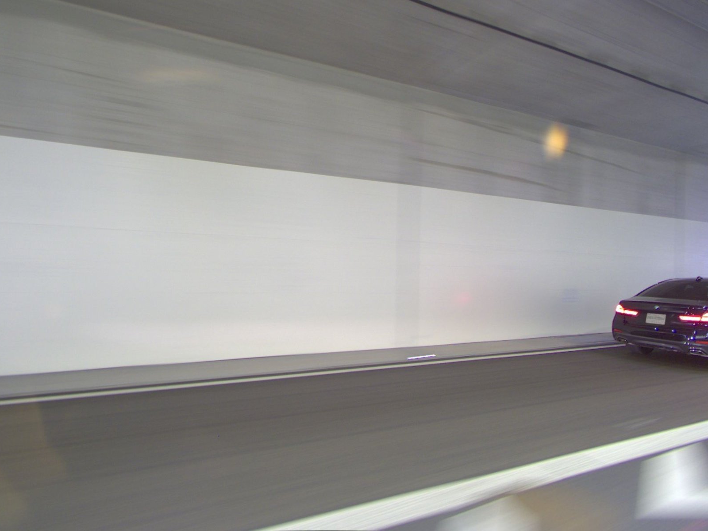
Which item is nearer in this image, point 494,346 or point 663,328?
point 663,328

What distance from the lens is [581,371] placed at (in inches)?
274

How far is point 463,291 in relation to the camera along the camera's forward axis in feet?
30.0

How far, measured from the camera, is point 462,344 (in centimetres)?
901

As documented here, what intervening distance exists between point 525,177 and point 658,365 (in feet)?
14.9

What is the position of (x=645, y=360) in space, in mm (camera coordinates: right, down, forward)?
(5137, 1617, 7992)

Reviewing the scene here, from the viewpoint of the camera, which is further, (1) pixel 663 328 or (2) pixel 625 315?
(2) pixel 625 315

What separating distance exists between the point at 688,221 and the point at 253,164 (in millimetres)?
13313

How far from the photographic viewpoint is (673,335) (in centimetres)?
648

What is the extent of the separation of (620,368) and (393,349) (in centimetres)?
367

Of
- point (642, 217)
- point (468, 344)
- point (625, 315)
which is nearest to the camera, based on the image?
point (625, 315)

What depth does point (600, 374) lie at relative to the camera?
6.83m

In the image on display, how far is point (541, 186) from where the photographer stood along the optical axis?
10.4 metres

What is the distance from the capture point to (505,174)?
981 cm

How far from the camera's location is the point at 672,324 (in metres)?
6.91

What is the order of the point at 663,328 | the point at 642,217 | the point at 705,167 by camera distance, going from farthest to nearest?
the point at 705,167, the point at 642,217, the point at 663,328

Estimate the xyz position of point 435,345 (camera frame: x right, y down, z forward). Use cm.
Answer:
(161, 153, 879)

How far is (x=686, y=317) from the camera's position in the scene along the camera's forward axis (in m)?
6.88

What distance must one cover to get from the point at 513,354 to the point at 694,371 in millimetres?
2642

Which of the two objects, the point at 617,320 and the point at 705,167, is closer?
the point at 617,320

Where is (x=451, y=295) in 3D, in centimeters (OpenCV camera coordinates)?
(197, 59, 900)

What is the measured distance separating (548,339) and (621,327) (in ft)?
8.20

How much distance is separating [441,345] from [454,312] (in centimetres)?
74
